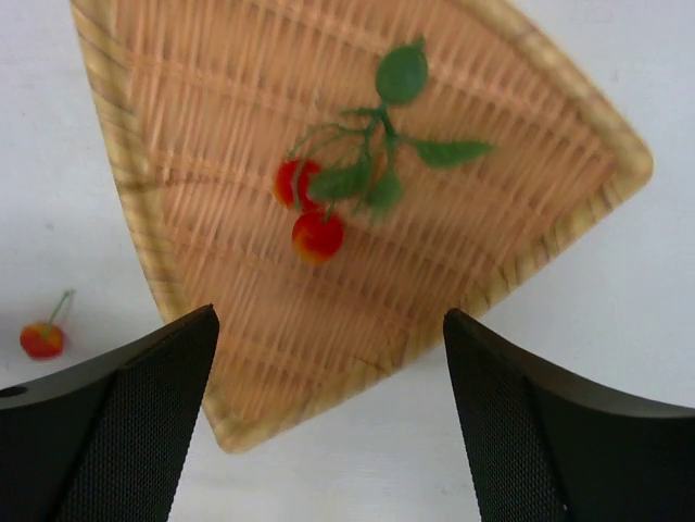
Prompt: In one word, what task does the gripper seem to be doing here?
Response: Sorting

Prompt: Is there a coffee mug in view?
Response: No, there's no mug.

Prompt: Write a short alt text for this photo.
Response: A gripper hovers over a woven, wedge-shaped tray holding red fruit and green leaves, with another small red fruit lying on the pale surface beside it.

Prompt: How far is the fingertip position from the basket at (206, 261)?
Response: That's about 9.2 cm.

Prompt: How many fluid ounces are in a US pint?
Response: There are 16 US fluid ounces in a US pint.

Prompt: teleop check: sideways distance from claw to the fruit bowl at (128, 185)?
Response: Just about 9.1 cm to the left.

